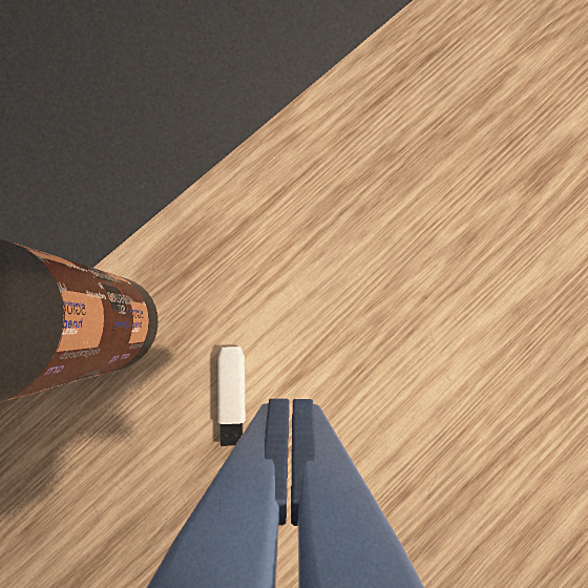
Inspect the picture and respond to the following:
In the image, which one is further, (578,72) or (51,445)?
(578,72)

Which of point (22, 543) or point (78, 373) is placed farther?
point (22, 543)

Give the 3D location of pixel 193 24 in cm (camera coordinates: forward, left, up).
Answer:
(21.6, 6.3, 16.9)

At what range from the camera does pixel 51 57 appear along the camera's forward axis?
0.21m

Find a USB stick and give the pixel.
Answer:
(231, 394)

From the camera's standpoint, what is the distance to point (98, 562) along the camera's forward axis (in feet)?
0.60

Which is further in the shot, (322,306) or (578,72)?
(578,72)

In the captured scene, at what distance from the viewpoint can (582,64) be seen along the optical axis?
0.22 meters

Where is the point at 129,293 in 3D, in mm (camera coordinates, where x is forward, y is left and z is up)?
(168, 81, 0)

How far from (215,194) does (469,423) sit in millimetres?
201

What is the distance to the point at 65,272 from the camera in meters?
0.12

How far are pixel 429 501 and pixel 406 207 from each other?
0.17m

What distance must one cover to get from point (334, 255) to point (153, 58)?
0.17 m

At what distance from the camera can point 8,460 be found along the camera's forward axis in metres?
0.19

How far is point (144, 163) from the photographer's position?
0.21m

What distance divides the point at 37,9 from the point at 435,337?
315 mm

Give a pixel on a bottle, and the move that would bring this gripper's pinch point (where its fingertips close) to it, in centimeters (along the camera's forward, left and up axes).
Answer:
(66, 321), offset (-0.1, 7.3, 2.9)

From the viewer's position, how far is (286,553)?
18.8cm

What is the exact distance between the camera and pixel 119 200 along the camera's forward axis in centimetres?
20.3
